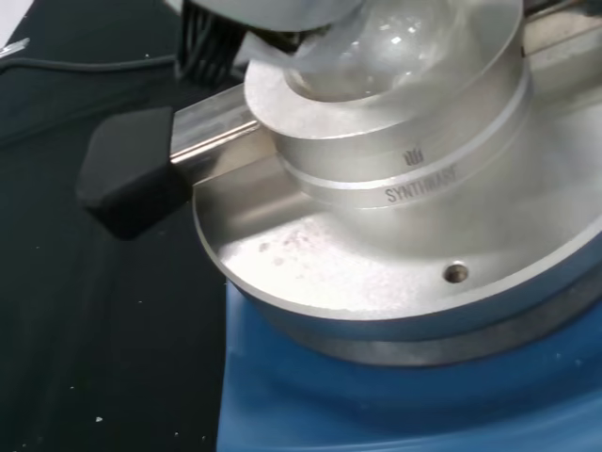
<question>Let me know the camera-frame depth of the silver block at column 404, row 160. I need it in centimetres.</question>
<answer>14.6 centimetres</answer>
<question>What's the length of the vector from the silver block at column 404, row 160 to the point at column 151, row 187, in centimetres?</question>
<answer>7.3 centimetres</answer>
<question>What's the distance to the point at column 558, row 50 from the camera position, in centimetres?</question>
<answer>15.6 centimetres</answer>
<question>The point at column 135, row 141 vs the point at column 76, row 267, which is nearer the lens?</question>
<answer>the point at column 135, row 141</answer>
